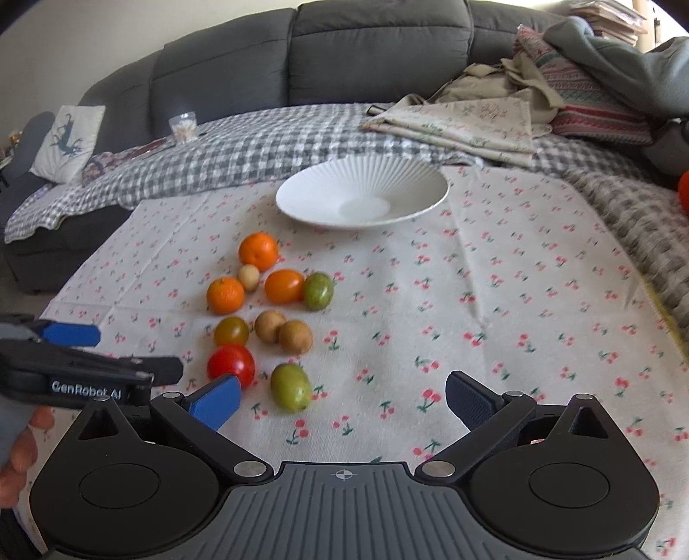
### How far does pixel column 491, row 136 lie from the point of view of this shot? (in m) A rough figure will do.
around 0.49 m

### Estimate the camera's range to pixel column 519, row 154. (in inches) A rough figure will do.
around 17 in

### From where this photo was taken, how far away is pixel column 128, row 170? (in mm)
around 601 mm

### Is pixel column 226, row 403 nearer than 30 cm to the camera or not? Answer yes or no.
yes

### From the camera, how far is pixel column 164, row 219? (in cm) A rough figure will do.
around 49 cm

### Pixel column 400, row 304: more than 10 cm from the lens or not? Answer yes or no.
yes

